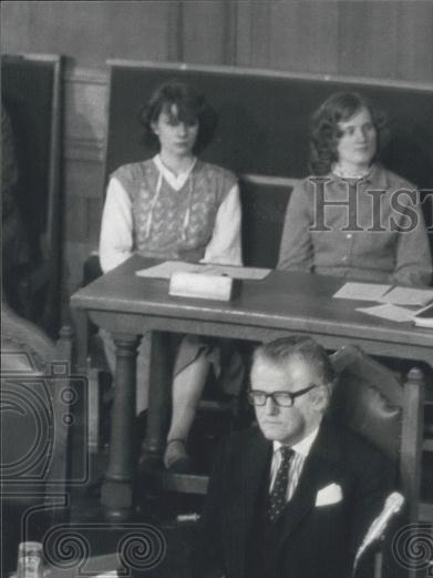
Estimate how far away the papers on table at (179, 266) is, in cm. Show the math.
Edges: (138, 270), (271, 271)
Actual size ~ 37.1 cm
Apparent size = sqrt((271 - 138)**2 + (271 - 270)**2) = 133 px
Focal length ~ 3850 px
Depth = focal length * actual size / apparent size = 3850 * 37.1 / 133 = 1073.9 cm
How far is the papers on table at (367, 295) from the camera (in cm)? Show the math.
Edges: (332, 297), (394, 287)
Actual size ~ 17.4 cm
Apparent size = sqrt((394 - 332)**2 + (297 - 287)**2) = 63 px
Depth = focal length * actual size / apparent size = 3850 * 17.4 / 63 = 1063.3 cm
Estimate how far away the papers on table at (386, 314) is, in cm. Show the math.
Edges: (361, 307), (414, 317)
Actual size ~ 14.7 cm
Apparent size = sqrt((414 - 361)**2 + (317 - 307)**2) = 54 px
Depth = focal length * actual size / apparent size = 3850 * 14.7 / 54 = 1048.1 cm
